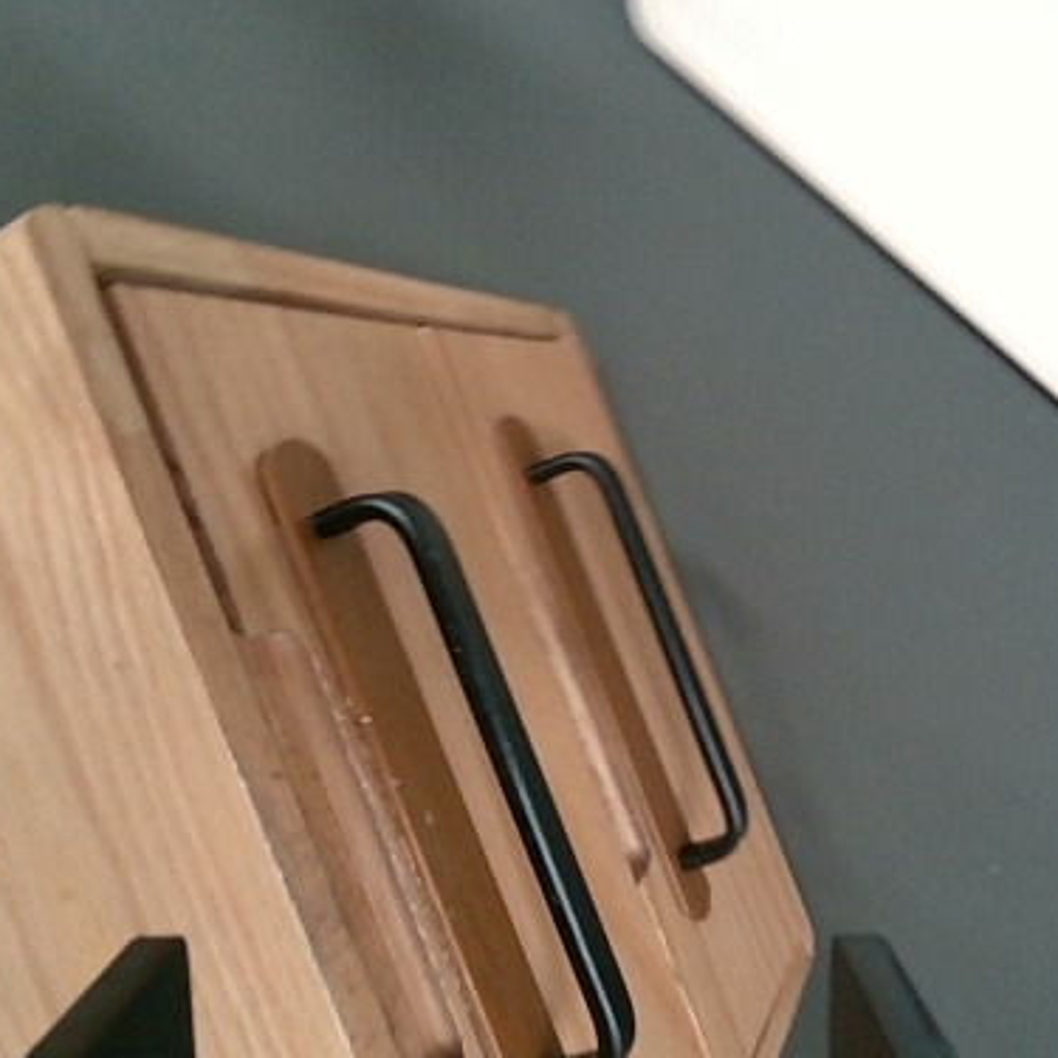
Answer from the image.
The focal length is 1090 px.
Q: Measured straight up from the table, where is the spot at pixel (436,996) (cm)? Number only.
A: 32.2
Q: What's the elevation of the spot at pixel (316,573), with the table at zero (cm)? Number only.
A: 29.9
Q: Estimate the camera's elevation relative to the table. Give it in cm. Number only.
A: 52.4
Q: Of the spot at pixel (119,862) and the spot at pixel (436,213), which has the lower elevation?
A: spot at pixel (436,213)
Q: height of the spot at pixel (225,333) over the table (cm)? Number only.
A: 28.8
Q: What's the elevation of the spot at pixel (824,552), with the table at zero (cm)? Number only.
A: 0.0
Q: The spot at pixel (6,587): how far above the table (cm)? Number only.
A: 34.9
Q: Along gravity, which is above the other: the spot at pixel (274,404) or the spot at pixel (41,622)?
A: spot at pixel (41,622)
